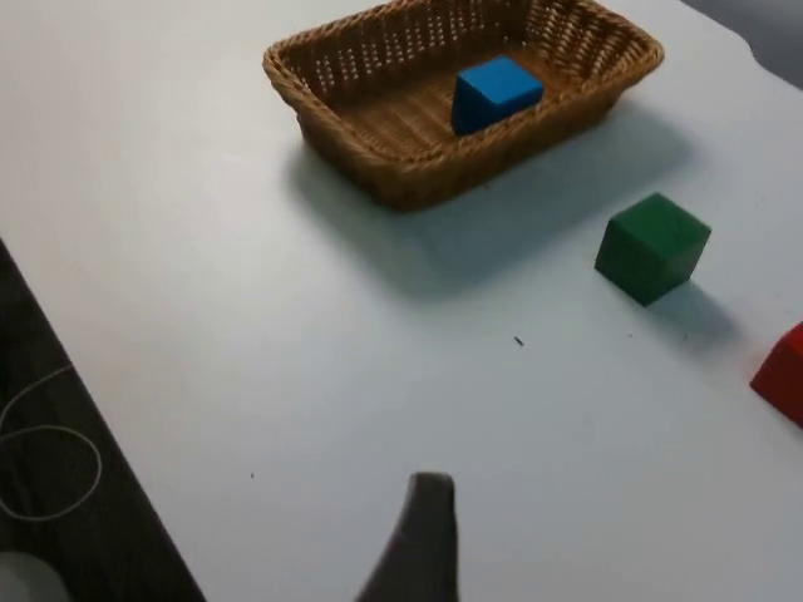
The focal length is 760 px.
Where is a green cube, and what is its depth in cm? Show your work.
Location: (651, 246)
Opposite edges: (621, 290), (679, 206)
Size in the image = sqrt((679 - 621)**2 + (290 - 206)**2) = 102 px
Real size ~ 6.8 cm
Distance = focal length * real size / size in the image = 760 * 6.8 / 102 = 50.7 cm
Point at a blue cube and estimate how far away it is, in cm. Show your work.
Location: (496, 92)
Opposite edges: (453, 108), (530, 73)
Size in the image = sqrt((530 - 453)**2 + (108 - 73)**2) = 85 px
Real size ~ 6.5 cm
Distance = focal length * real size / size in the image = 760 * 6.5 / 85 = 58.1 cm
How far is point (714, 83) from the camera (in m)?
0.720
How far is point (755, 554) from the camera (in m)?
0.424
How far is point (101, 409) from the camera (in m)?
0.469
